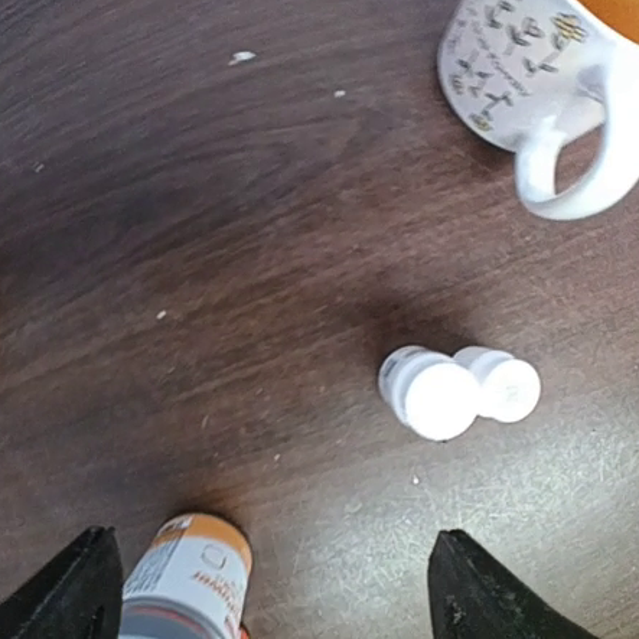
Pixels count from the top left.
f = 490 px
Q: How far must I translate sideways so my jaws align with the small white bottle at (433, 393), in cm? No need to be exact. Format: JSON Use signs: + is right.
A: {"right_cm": 6}
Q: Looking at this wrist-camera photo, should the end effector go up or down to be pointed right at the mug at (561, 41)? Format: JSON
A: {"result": "up"}
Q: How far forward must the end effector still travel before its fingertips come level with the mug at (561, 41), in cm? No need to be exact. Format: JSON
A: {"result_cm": 9}
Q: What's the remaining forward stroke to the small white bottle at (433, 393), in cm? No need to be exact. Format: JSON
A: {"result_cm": 8}
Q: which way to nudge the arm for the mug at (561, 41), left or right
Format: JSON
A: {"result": "right"}
